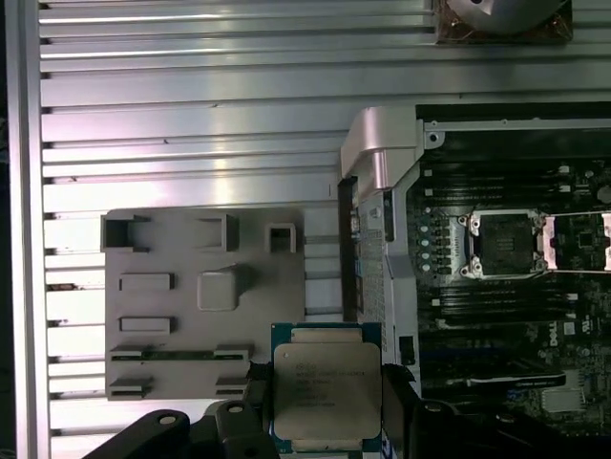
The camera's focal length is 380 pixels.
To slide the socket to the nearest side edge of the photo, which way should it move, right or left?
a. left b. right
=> b
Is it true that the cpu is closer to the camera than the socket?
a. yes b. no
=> a
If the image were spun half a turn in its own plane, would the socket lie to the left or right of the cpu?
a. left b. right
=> a
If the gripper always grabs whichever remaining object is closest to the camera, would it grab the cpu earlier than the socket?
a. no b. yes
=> b
